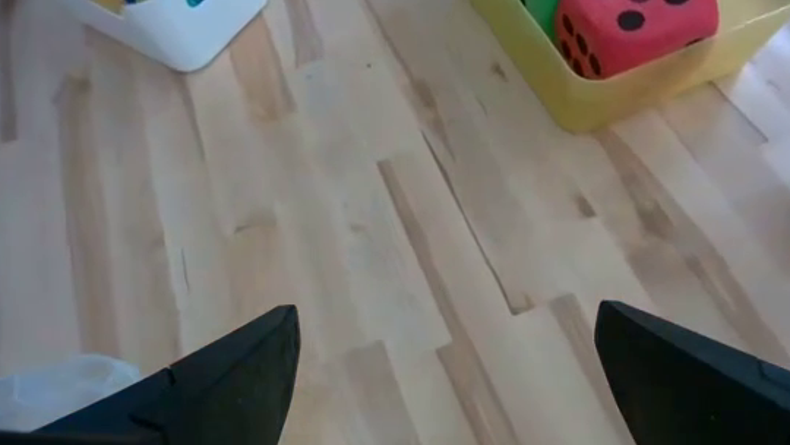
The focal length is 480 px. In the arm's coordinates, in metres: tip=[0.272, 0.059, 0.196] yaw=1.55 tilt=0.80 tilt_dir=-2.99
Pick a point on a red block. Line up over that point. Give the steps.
Red block: pixel (623, 25)
Going straight down, the gripper lands at: (487, 416)
Error right in the image ~ 0.103 m
Error up in the image ~ 0.229 m
Image right, in the arm's axes = (cos(yaw), sin(yaw)) = (cos(1.55), sin(1.55)) = (0.021, 1.000)
Image up, in the arm's axes = (-sin(yaw), cos(yaw)) = (-1.000, 0.021)
Move = error right * image right + error up * image up = 0.103 * (0.021, 1.000) + 0.229 * (-1.000, 0.021) = (-0.227, 0.108) m
New position = tip + move = (0.272, 0.059) + (-0.227, 0.108) = (0.045, 0.167) m
Distance to move = sqrt((-0.227)**2 + 0.108**2) = 0.251 m
Lined up before the move (within 0.02 m)? 0.251 >= 0.02, so no
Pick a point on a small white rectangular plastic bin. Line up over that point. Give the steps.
Small white rectangular plastic bin: pixel (180, 32)
Going straight down, the gripper lands at: (487, 416)
Error right in the image ~ -0.239 m
Error up in the image ~ 0.306 m
Image right, in the arm's axes = (cos(yaw), sin(yaw)) = (cos(1.55), sin(1.55)) = (0.021, 1.000)
Image up, in the arm's axes = (-sin(yaw), cos(yaw)) = (-1.000, 0.021)
Move = error right * image right + error up * image up = -0.239 * (0.021, 1.000) + 0.306 * (-1.000, 0.021) = (-0.311, -0.233) m
New position = tip + move = (0.272, 0.059) + (-0.311, -0.233) = (-0.039, -0.174) m
Distance to move = sqrt((-0.311)**2 + (-0.233)**2) = 0.389 m
Lined up before the move (within 0.02 m)? 0.389 >= 0.02, so no
